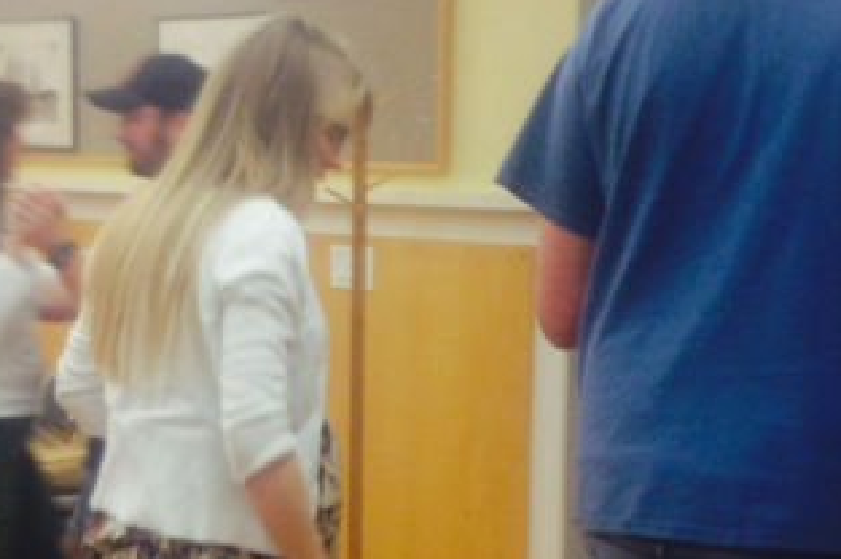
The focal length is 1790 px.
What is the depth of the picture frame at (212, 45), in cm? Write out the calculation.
Endpoints: (157, 29), (266, 21)
Actual span ~ 30.0 cm
Span in the image = sqrt((266 - 157)**2 + (29 - 21)**2) = 109 px
Distance from the camera = focal length * actual span / span in the image = 1790 * 30.0 / 109 = 492.7 cm
